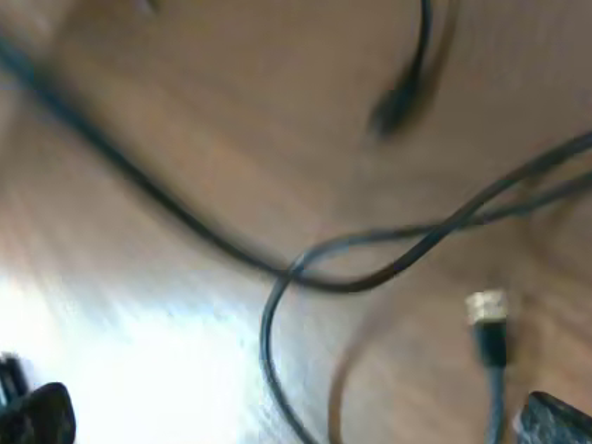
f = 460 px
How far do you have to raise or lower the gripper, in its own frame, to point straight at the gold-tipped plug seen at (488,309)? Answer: 0.042 m down
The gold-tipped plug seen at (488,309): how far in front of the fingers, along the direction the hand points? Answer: 0.111 m
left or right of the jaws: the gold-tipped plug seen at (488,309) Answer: right
